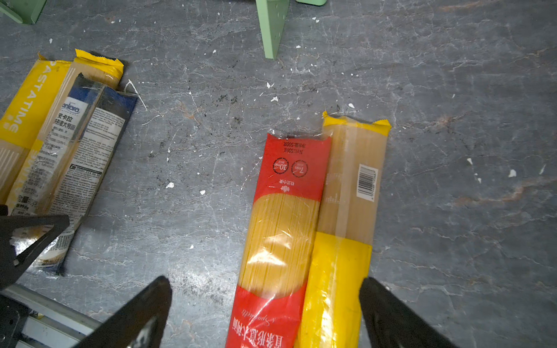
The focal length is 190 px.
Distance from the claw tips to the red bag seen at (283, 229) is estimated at 14 cm.
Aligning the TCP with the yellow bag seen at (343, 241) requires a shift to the right.
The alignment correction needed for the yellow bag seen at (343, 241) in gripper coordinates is 8 cm to the right and 7 cm down.
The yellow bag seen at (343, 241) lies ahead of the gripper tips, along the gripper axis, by 10 cm.
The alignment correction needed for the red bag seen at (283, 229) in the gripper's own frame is 2 cm to the right and 7 cm down.
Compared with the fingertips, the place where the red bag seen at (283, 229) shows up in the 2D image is higher.
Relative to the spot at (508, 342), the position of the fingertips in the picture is higher.
